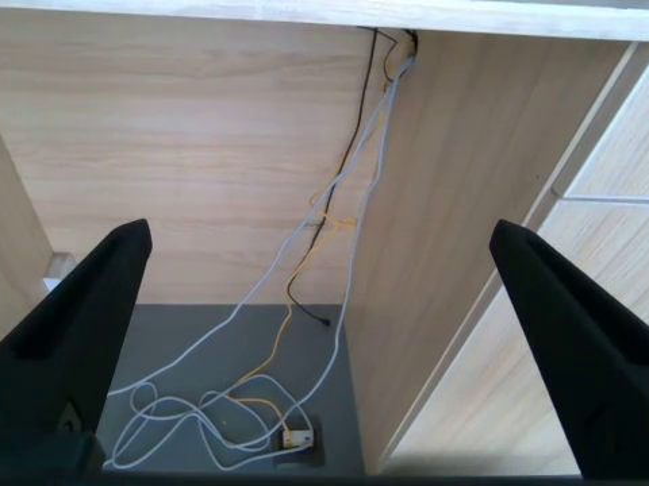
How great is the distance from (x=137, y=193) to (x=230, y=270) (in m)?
0.298

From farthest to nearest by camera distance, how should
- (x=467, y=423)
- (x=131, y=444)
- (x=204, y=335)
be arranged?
1. (x=204, y=335)
2. (x=131, y=444)
3. (x=467, y=423)

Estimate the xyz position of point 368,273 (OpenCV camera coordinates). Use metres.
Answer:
(0.092, 0.067, 0.983)

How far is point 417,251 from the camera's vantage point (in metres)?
0.716

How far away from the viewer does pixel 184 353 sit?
3.645 ft

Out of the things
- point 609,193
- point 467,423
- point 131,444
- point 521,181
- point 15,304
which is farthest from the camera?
point 131,444

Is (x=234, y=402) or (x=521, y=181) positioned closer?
(x=521, y=181)

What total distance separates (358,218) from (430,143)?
380mm

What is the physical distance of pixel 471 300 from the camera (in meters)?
0.540

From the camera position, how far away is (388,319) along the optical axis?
843mm

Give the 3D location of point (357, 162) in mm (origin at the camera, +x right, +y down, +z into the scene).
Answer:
(65, -157, 926)

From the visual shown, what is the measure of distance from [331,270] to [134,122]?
565 mm

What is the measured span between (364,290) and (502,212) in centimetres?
56.2

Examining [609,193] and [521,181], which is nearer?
[609,193]

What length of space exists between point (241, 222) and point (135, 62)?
388 millimetres

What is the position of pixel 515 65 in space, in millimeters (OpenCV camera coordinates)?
(186, -173, 471)

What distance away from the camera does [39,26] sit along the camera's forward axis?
0.709 metres

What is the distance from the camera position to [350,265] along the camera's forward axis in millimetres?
1135

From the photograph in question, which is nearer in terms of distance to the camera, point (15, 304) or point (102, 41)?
point (102, 41)

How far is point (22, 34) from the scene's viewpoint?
2.343 feet

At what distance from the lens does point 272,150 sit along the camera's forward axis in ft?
2.954

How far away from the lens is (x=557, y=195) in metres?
0.398

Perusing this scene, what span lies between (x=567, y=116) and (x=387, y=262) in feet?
1.634
